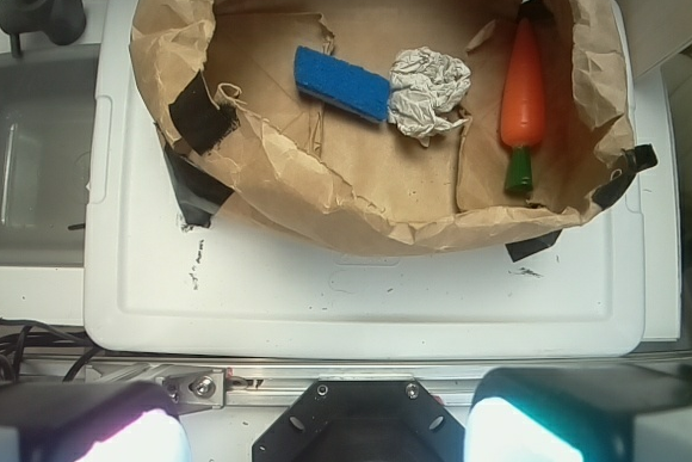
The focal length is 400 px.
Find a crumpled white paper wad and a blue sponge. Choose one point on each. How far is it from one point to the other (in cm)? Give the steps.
Crumpled white paper wad: at (431, 91), depth ~ 25.5 cm
Blue sponge: at (343, 84), depth ~ 26.5 cm
Offset across the image ~ 5.8 cm
Depth offset = 26.5 - 25.5 = 1.0 cm
Total distance = sqrt(offset across the image**2 + depth offset**2) = sqrt(5.8**2 + 1.0**2) = 5.9 cm
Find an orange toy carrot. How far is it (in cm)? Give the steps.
Pixel: (524, 93)
Opposite edges: (501, 108), (545, 108)
Span in the image = 545 - 501 = 44 px
Physical span ~ 3.0 cm
Distance = focal length * physical span / span in the image = 400 * 3.0 / 44 = 27.3 cm
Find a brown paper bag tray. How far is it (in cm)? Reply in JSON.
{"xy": [308, 179], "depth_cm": 16.3}
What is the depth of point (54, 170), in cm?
36.9
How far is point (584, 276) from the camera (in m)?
0.28
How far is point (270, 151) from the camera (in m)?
0.16
